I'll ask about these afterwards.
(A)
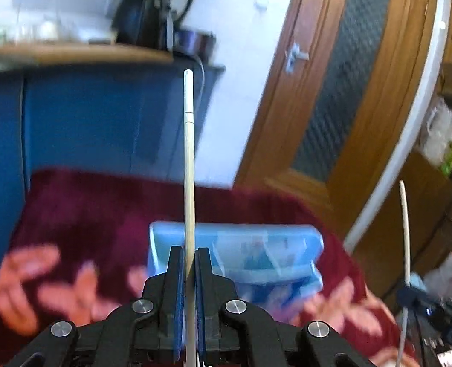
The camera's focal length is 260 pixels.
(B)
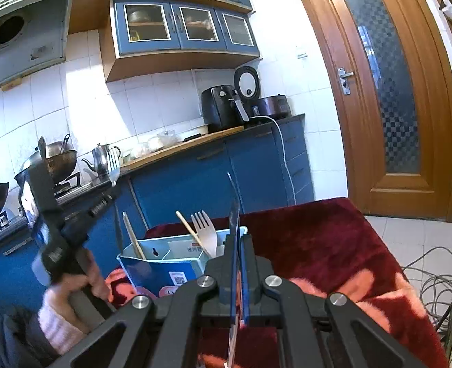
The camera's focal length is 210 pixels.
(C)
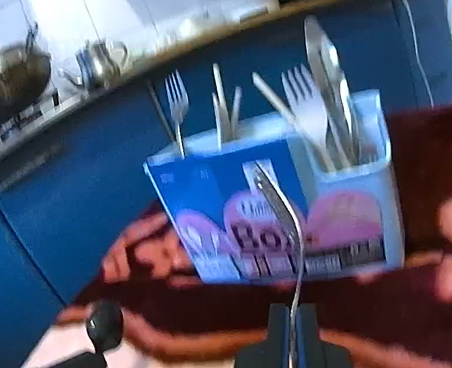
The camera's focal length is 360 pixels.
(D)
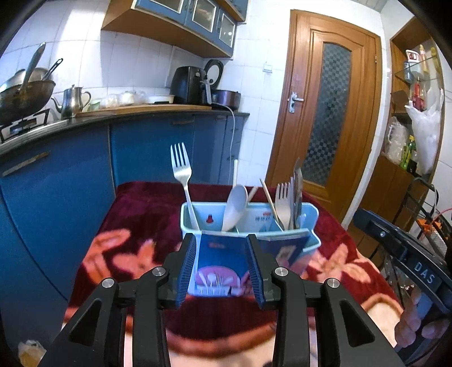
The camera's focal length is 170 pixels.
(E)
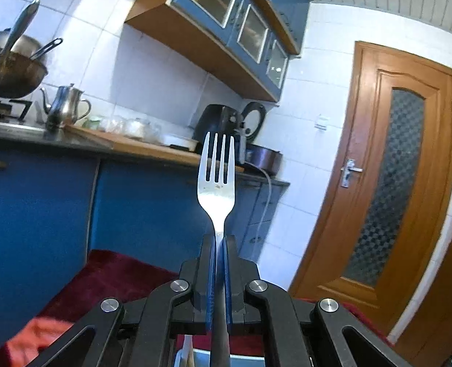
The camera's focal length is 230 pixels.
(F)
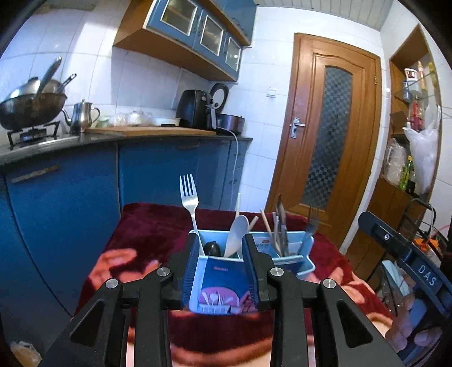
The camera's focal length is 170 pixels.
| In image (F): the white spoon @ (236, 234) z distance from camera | 23.0 centimetres |
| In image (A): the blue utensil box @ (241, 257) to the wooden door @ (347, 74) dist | 138.7 centimetres |
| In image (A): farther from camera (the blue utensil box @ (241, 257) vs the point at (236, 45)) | The point at (236, 45) |
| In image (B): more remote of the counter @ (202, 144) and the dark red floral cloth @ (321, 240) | The counter |
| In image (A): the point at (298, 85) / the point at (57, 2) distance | 126.8 centimetres |
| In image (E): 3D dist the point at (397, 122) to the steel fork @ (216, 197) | 149.5 centimetres |
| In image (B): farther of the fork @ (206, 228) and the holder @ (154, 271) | The fork |
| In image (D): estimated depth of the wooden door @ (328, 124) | 114.6 centimetres |
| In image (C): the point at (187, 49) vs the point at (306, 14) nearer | The point at (187, 49) |
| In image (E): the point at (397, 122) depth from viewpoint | 108.4 centimetres |
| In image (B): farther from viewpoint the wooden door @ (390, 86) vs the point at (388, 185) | The point at (388, 185) |
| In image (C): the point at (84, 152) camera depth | 66.6 centimetres |
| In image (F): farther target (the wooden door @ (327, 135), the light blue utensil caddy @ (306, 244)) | The wooden door |
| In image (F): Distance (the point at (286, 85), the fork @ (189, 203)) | 148.7 centimetres |
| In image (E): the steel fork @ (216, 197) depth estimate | 13.7 centimetres |
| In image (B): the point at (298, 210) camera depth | 48.9 centimetres |
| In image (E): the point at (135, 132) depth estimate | 78.8 centimetres |
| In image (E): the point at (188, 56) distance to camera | 107.2 centimetres |
